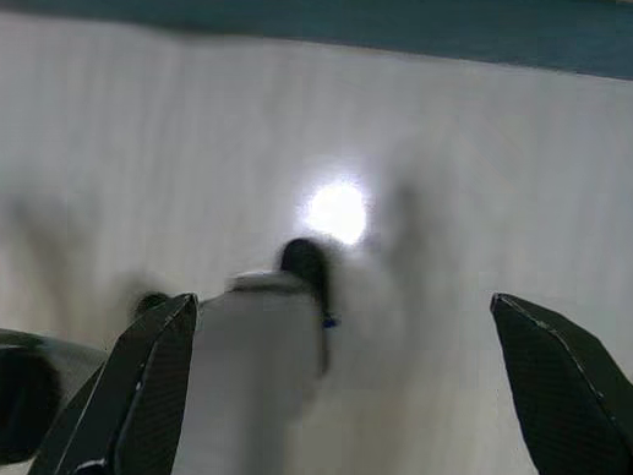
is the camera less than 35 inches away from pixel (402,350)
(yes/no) Yes.
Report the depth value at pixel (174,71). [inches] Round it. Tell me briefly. Pixel (174,71) is at a depth of 27 inches.
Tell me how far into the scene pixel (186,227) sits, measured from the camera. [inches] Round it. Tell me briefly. Pixel (186,227) sits 27 inches from the camera.
